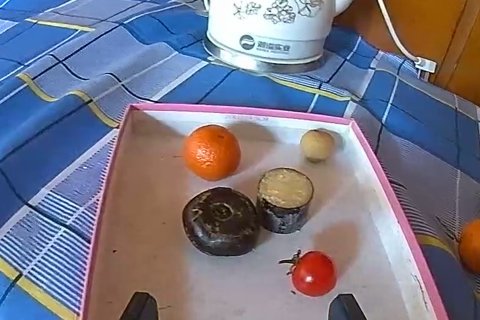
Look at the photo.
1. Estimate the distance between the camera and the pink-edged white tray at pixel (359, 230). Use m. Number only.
0.257
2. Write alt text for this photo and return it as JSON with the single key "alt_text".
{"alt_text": "Assorted fruit and vegetable pieces in a white tray with a pink rim, on a blue plaid tablecloth with a white kettle behind it."}
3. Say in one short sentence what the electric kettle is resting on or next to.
The kettle is on its base, on top of the blue patterned tablecloth.
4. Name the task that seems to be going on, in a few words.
Picking up or sorting produce
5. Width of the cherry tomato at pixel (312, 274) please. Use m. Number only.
0.026
